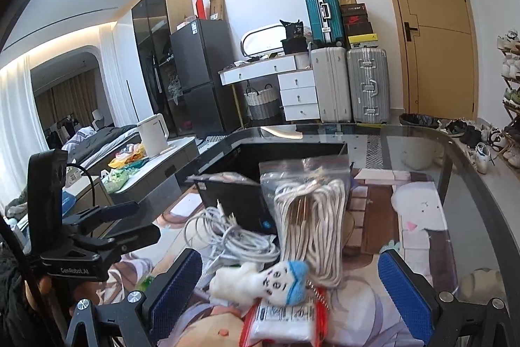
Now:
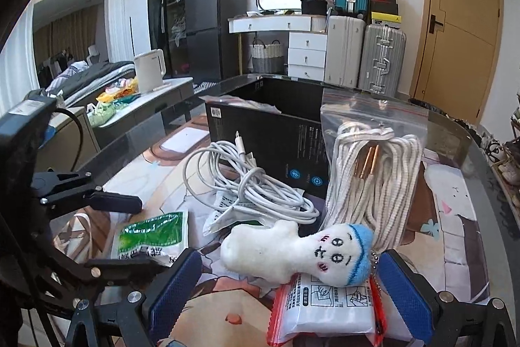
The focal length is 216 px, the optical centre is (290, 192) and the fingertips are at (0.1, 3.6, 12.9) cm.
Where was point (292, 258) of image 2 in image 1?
[250, 288]
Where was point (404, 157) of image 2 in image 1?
[328, 201]
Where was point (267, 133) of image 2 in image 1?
[238, 198]
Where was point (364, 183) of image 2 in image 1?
[300, 228]
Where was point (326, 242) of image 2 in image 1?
[270, 274]
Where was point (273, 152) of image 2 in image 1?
[246, 211]
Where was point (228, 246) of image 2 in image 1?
[213, 283]
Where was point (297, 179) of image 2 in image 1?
[269, 228]
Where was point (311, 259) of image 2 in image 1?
[261, 287]
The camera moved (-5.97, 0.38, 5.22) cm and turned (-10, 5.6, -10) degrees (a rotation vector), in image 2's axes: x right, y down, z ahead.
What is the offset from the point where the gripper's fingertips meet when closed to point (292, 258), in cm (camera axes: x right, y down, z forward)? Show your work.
Same point in image 1: (250, 288)
Lens distortion: small
Corrected for the turn = (250, 288) rotated by (10, -5.6, 10) degrees = (218, 238)
Disparity in x = 218 - 292 = -74 px
Pixels from centre = 218 - 290 = -72 px
Depth = (focal length · move right - pixels from centre · move ahead) / disparity = (216 · (-5.97) - (-72) · 5.22) / (-74) = (-1289.52 - (-375.84)) / (-74) = -913.68 / (-74) = 12.3 cm
Right of the camera ≈ 0.1 cm
Down from the camera ≈ 4.0 cm
From the fingertips = (right, down, depth) - fingertips = (0.1, 4.0, 12.3) - (0.1, 3.6, 12.9) = (0.0, 0.4, -0.6) cm
If I closed now, would that point be between the fingertips? yes
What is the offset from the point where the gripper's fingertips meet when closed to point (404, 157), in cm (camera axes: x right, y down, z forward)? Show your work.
Same point in image 1: (328, 201)
Lens distortion: too large to triangulate
Depth ≈ 12.5 cm
Right of the camera ≈ 7.4 cm
Down from the camera ≈ -2.3 cm
From the fingertips = (right, down, depth) - fingertips = (7.4, -2.3, 12.5) - (0.1, 3.6, 12.9) = (7.3, -5.9, -0.4) cm
If I closed now, would that point be between the fingertips? no
